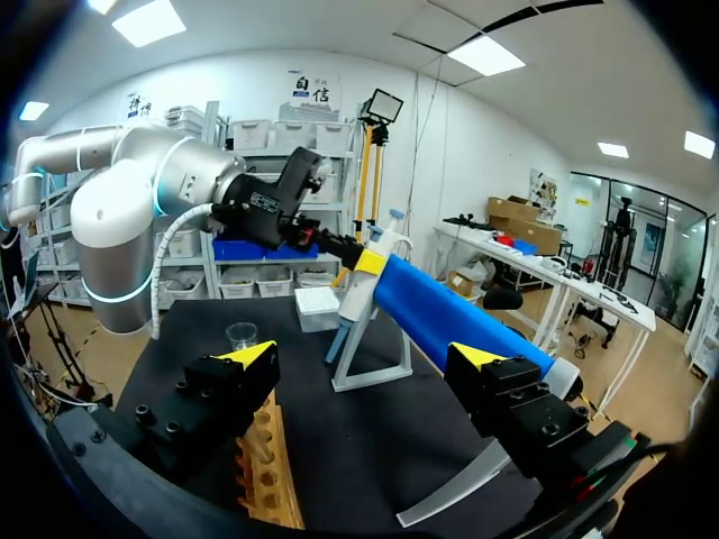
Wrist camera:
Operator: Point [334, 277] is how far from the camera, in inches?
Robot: The camera is 85.1 in from point [334, 277].
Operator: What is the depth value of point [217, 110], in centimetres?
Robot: I'd estimate 125.0 cm.
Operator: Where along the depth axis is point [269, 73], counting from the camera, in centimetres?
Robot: Around 165.6 cm.
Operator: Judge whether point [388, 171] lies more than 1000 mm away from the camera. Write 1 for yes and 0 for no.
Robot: 1
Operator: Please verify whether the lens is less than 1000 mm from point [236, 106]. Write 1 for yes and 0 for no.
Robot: 0
